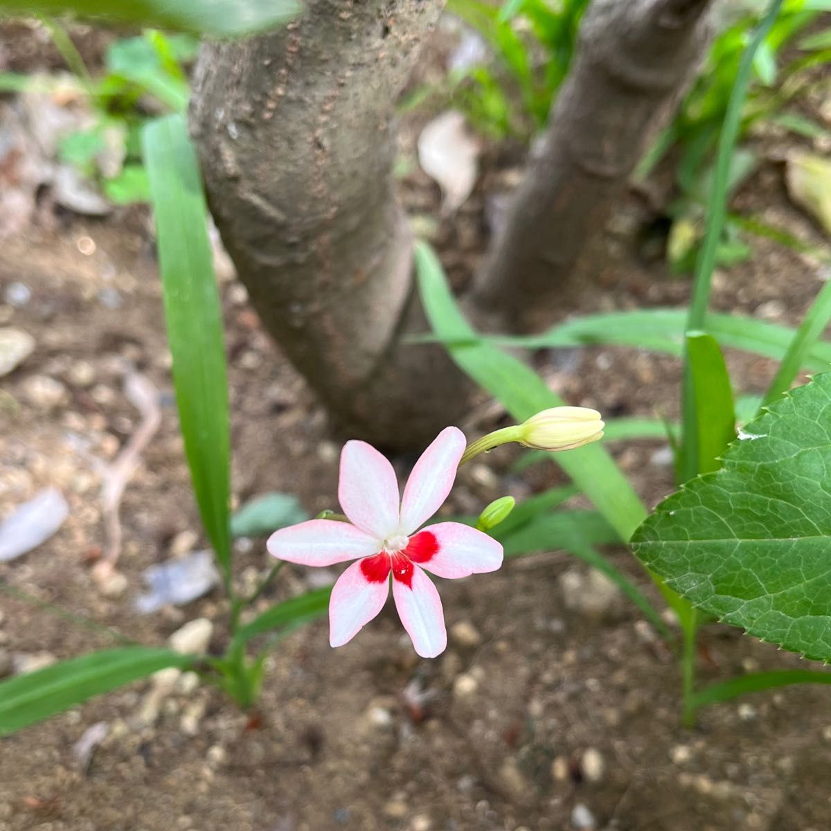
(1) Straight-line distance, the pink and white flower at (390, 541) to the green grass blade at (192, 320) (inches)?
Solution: Roughly 2.6 inches.
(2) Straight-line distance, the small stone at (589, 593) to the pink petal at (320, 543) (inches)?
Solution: Roughly 4.0 inches.
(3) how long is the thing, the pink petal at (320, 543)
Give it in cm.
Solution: Roughly 1.5 centimetres.
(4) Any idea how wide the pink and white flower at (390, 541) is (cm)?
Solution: Roughly 3.0 centimetres.
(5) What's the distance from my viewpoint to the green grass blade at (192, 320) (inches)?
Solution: Roughly 7.0 inches.
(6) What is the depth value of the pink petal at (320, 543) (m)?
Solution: Roughly 0.132 metres.
